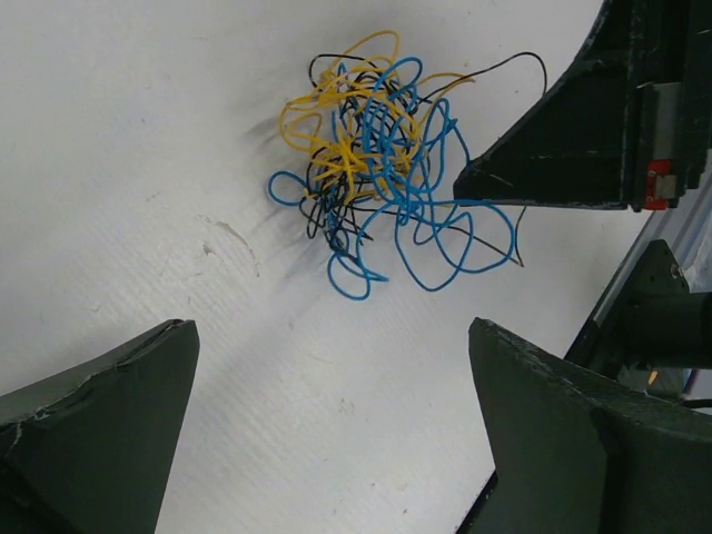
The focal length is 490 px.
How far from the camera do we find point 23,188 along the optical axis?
19.8cm

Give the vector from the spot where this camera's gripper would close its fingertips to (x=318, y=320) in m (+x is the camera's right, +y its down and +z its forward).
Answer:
(-0.013, 0.010, 0.119)

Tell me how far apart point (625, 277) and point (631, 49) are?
0.996 feet

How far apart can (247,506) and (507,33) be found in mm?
385

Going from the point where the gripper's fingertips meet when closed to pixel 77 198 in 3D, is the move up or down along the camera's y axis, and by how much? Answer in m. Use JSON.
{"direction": "up", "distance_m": 0.051}

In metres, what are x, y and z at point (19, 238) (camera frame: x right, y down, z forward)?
(-0.141, -0.012, 0.195)

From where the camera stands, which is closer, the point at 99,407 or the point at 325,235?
the point at 99,407

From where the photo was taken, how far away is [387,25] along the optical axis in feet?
1.060

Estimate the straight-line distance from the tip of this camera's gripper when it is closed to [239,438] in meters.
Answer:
0.119

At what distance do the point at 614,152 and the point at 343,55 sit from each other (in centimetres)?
16.8

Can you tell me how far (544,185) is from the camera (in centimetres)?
23.5

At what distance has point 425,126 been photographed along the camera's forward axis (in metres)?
0.326

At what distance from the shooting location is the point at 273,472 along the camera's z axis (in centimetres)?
24.3

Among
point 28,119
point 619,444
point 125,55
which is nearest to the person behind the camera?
point 619,444

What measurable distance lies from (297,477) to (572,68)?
23.5 cm

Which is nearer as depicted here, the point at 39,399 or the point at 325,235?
the point at 39,399

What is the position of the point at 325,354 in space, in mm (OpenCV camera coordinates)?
(-17, 48, 268)

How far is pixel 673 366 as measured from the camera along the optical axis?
0.412 m

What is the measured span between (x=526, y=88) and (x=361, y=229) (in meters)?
0.211

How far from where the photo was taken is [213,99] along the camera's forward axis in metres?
0.250

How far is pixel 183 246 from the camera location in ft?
0.762

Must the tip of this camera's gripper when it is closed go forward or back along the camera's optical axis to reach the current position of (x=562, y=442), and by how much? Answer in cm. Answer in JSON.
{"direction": "back", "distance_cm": 6.0}

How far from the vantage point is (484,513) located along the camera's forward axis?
316 mm

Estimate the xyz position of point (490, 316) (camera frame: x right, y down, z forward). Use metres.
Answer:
(0.093, 0.035, 0.342)

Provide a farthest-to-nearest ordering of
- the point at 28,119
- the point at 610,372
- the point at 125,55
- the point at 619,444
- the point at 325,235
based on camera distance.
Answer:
the point at 610,372 → the point at 325,235 → the point at 125,55 → the point at 28,119 → the point at 619,444

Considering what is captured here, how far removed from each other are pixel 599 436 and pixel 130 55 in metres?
0.249

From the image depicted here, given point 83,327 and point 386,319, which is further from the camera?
point 386,319
